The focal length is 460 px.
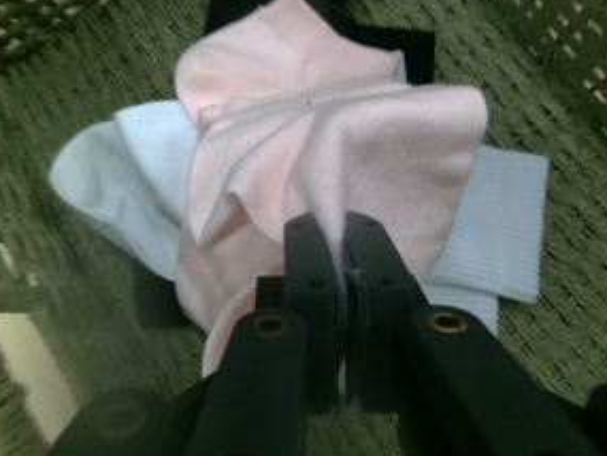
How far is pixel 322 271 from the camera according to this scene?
8.5cm

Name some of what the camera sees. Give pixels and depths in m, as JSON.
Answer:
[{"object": "white sock", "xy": [503, 218], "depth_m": 0.214}]

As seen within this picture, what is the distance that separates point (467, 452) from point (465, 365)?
1.2cm

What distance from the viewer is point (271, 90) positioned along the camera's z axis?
0.203m

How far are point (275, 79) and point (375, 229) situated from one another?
122 mm

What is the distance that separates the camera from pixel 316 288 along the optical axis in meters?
0.082

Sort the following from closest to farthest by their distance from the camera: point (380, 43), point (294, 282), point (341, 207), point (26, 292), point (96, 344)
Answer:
point (294, 282), point (341, 207), point (26, 292), point (96, 344), point (380, 43)

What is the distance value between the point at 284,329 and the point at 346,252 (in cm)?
2.9

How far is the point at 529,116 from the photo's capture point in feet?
0.763

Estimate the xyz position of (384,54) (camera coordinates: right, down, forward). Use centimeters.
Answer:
(3.6, -7.8, 20.9)

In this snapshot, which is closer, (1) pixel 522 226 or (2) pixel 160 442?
(2) pixel 160 442

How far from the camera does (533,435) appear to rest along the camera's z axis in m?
0.050

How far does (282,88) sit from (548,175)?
0.130 m

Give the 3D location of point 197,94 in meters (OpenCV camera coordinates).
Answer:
(-0.047, -0.059, 0.202)

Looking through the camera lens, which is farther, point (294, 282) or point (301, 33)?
point (301, 33)

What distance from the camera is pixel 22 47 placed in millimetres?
240

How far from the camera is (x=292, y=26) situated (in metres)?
0.207

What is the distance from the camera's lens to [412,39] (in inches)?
9.04
